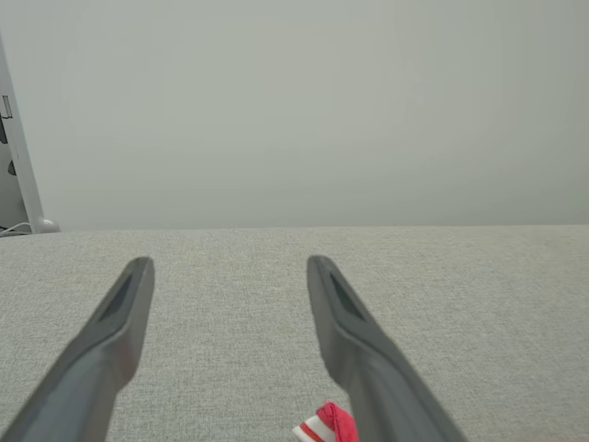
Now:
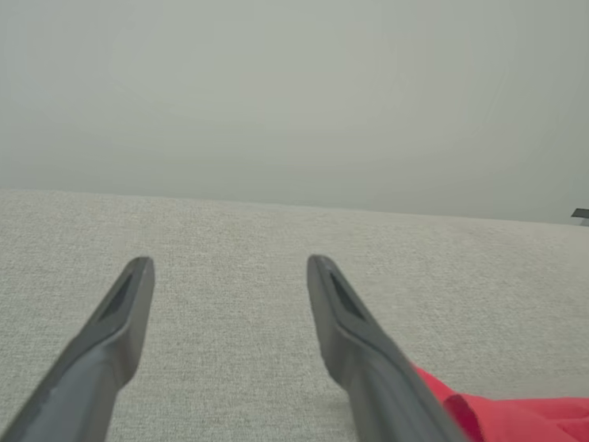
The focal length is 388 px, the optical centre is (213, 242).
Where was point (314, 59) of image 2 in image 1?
[359, 77]
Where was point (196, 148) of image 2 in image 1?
[245, 174]
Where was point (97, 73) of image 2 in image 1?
[147, 111]
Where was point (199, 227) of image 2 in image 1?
[266, 260]
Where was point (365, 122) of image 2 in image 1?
[416, 133]
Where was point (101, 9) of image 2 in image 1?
[149, 51]
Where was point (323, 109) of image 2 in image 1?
[371, 125]
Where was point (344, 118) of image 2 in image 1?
[394, 132]
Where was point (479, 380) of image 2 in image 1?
[584, 410]
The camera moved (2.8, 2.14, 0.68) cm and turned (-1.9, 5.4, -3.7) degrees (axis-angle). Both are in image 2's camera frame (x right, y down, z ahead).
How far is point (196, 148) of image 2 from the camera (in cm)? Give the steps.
Match in image 1: (245, 174)
Lens distortion: small
Corrected for the turn = (245, 174) rotated by (1.9, -5.4, 3.7) degrees = (213, 162)
Parallax in x = 213 − 196 = 17 px
Pixels from centre = 213 − 213 = 0 px
Depth = (focal length × move right − pixels from centre × move ahead) ÷ parallax = (388 × 2.8 − 0 × 0.68) ÷ 17 = (1086.4 − 0) ÷ 17 = 1086.4 ÷ 17 = 63.9 cm
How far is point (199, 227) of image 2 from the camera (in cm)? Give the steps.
Match in image 1: (266, 260)
Lens distortion: small
Corrected for the turn = (266, 260) rotated by (1.9, -5.4, 3.7) degrees = (228, 249)
Parallax in x = 228 − 199 = 29 px
Pixels from centre = 228 − 213 = 15 px
Depth = (focal length × move right − pixels from centre × move ahead) ÷ parallax = (388 × 2.8 − 15 × 0.68) ÷ 29 = (1086.4 − 10.2) ÷ 29 = 1076.2 ÷ 29 = 37.1 cm
